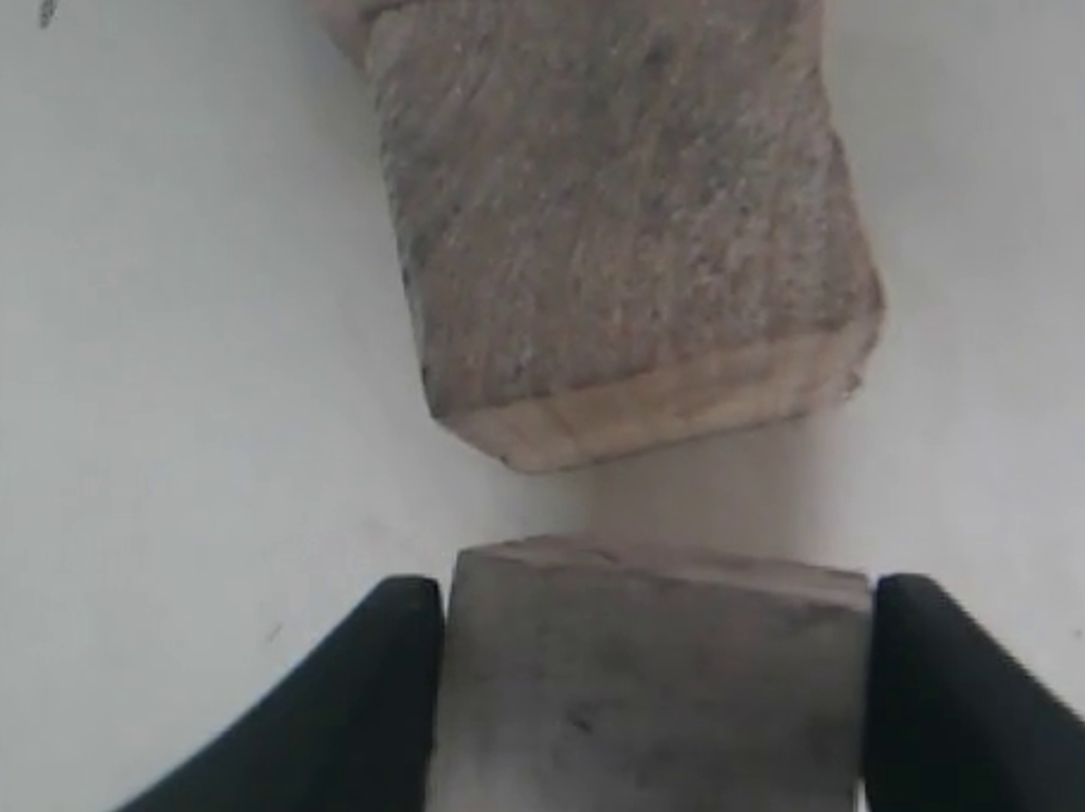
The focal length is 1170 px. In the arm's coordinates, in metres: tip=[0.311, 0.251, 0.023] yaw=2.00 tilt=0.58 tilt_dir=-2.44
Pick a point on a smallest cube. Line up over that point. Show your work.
Smallest cube: at (648, 777)
Going straight down, the gripper lands at: (643, 648)
Error right in the picture ~ 0.003 m
Error up in the picture ~ -0.010 m
Picture right, in the arm's axes = (cos(yaw), sin(yaw)) = (cos(2.00), sin(2.00)) = (-0.416, 0.909)
Picture up, in the arm's axes = (-sin(yaw), cos(yaw)) = (-0.909, -0.416)
Move = error right * picture right + error up * picture up = 0.003 * (-0.416, 0.909) + (-0.010) * (-0.909, -0.416) = (0.008, 0.007) m
Goal = tip + move = (0.311, 0.251) + (0.008, 0.007) = (0.319, 0.258) m
Distance to move = sqrt(0.008**2 + 0.007**2) = 0.011 m
Lined up to begin with (within 0.02 m)? 0.011 < 0.02, so yes
